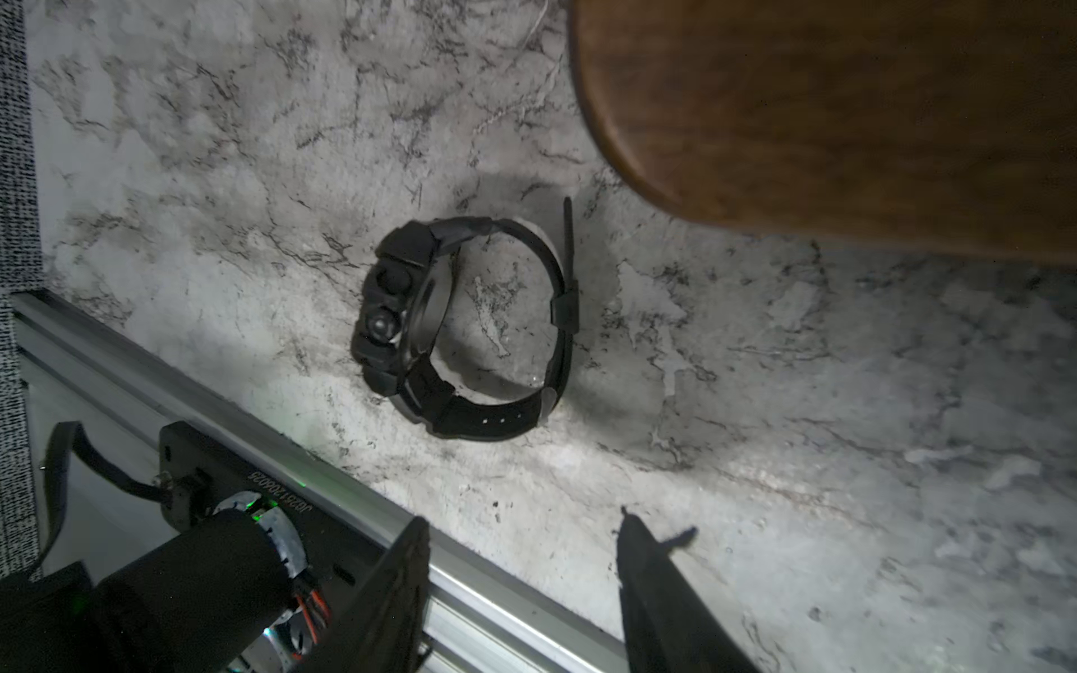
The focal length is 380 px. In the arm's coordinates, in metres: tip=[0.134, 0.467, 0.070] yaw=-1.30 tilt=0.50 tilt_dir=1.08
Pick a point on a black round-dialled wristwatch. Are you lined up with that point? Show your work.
Black round-dialled wristwatch: pixel (409, 279)
Spot straight below the gripper: (580, 448)
Error right in the picture ~ -0.040 m
Error up in the picture ~ 0.062 m
Picture right, in the arm's axes = (cos(yaw), sin(yaw)) = (cos(-1.30), sin(-1.30)) = (0.267, -0.964)
Picture up, in the arm's axes = (-sin(yaw), cos(yaw)) = (0.964, 0.267)
Move = error right * picture right + error up * picture up = -0.040 * (0.267, -0.964) + 0.062 * (0.964, 0.267) = (0.049, 0.055) m
Target = tip + move = (0.134, 0.467) + (0.049, 0.055) = (0.183, 0.522) m
Distance to move = sqrt(0.049**2 + 0.055**2) = 0.074 m
Lined up (within 0.02 m)? 0.074 >= 0.02, so no
